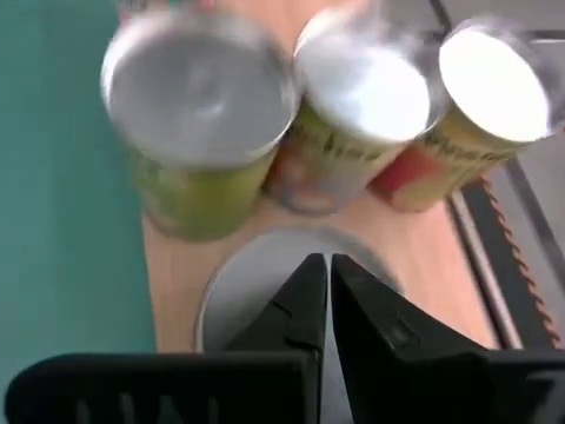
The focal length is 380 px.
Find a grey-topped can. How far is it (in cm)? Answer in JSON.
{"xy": [200, 95], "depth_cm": 12.7}
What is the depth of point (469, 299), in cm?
23.0
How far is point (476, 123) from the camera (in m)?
0.151
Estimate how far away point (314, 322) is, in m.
0.068
